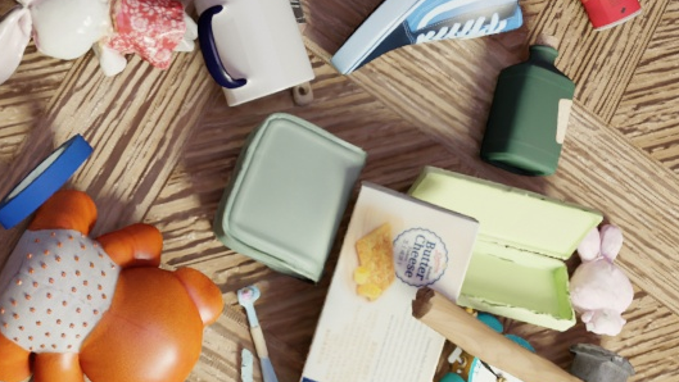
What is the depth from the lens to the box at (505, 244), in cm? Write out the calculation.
Opposite edges: (411, 185), (591, 232)
Actual span across the line of sight ≈ 17.0 cm
Span in pixels = sqrt((591 - 411)^2 + (232 - 185)^2) = 186 px
Focal length ≈ 1180 px
Depth = focal length * actual span / span in pixels = 1180 * 17.0 / 186 = 107.8 cm
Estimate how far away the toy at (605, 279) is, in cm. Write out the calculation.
Opposite edges: (592, 229), (614, 336)
Actual span across the line of sight ≈ 10.4 cm
Span in pixels = sqrt((614 - 592)^2 + (336 - 229)^2) = 109 px
Depth = focal length * actual span / span in pixels = 1180 * 10.4 / 109 = 112.6 cm
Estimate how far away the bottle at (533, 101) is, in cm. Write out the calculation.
Opposite edges: (545, 43), (515, 173)
Actual span across the line of sight ≈ 12.6 cm
Span in pixels = sqrt((545 - 515)^2 + (173 - 43)^2) = 133 px
Depth = focal length * actual span / span in pixels = 1180 * 12.6 / 133 = 111.8 cm
